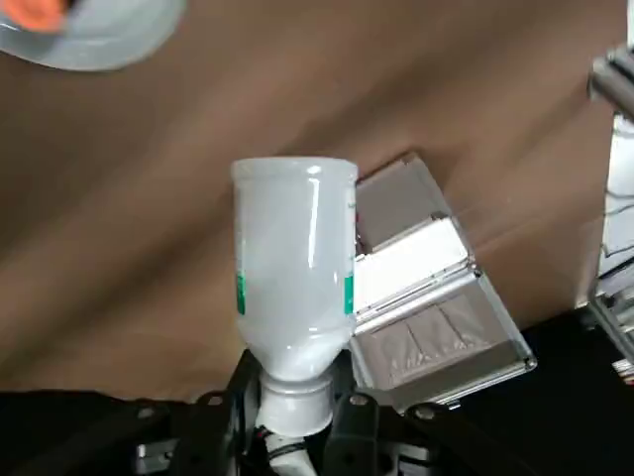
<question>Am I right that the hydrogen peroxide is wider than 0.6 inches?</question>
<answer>yes</answer>
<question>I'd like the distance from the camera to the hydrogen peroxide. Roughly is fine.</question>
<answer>5 inches</answer>
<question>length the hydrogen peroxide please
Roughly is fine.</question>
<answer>4 inches</answer>
